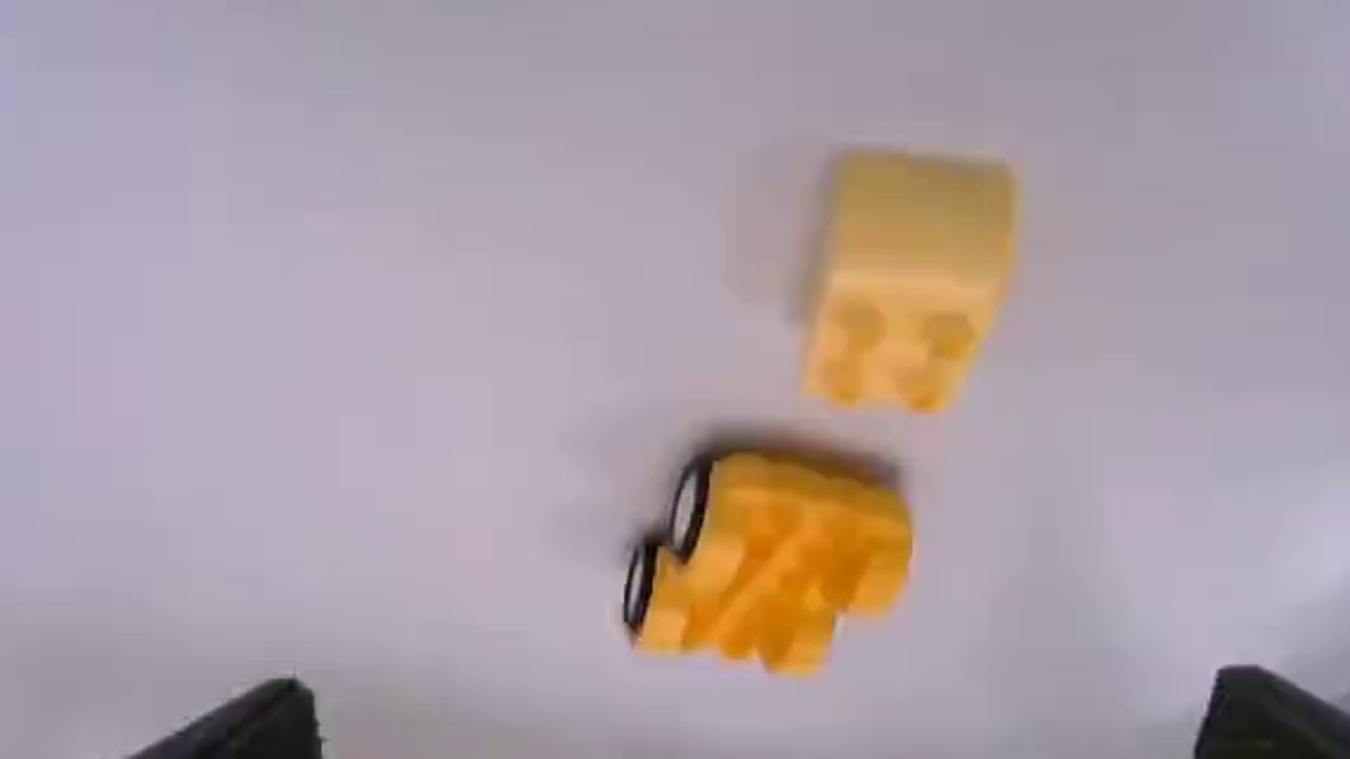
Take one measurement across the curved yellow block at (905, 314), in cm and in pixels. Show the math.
Physical size ≈ 5.2 cm
Opposite edges: (895, 406), (924, 154)
Apparent size = sqrt((924 - 895)^2 + (406 - 154)^2) = 254 px
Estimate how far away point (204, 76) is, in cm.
16.3
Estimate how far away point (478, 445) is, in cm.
25.3
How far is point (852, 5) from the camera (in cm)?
14.9
